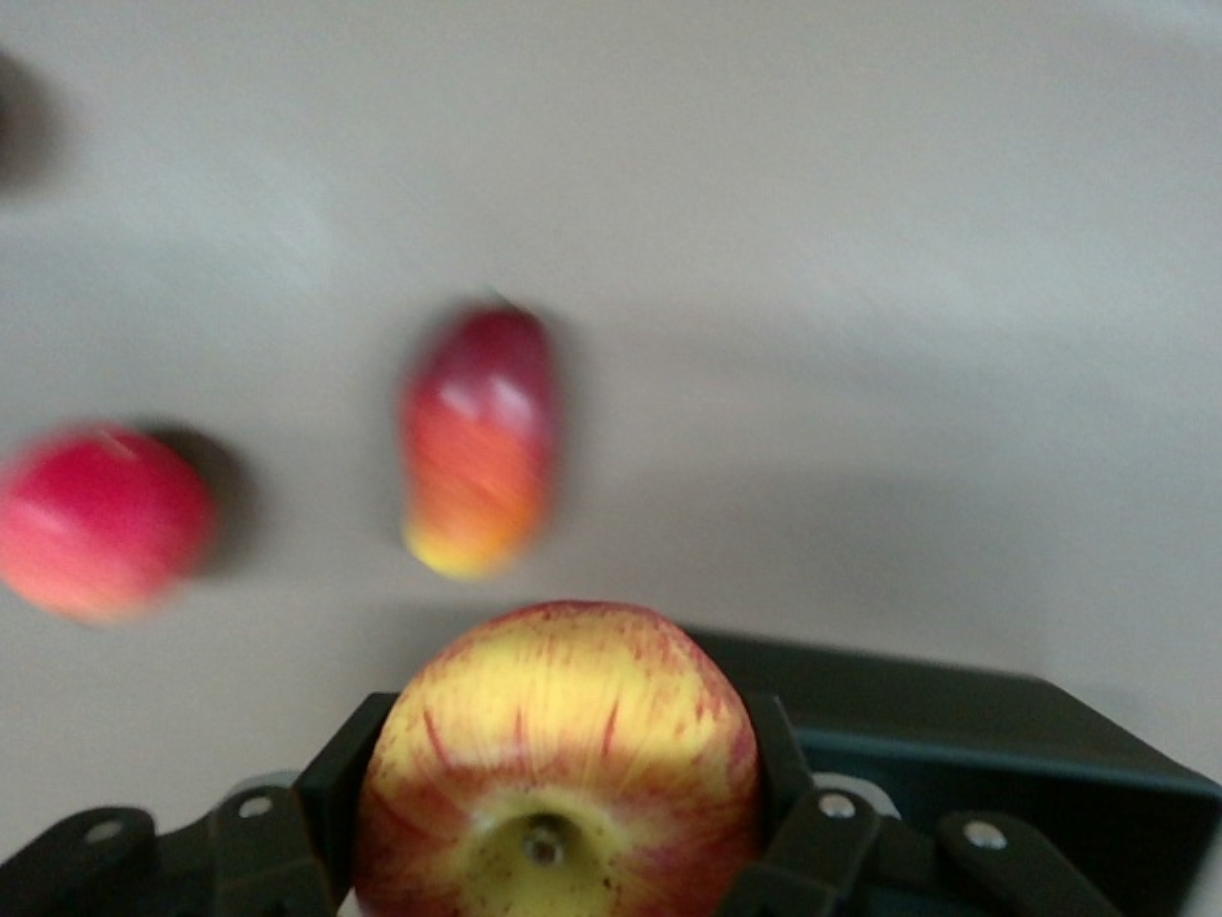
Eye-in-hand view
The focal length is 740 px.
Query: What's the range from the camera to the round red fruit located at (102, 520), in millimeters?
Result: 287
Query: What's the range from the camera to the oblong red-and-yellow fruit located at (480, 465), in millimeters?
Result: 300
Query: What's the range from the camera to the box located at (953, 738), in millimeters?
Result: 308
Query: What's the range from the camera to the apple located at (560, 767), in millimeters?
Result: 118
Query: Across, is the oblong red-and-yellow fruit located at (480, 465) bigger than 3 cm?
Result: Yes.
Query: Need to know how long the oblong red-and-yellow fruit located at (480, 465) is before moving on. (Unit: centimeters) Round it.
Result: 11
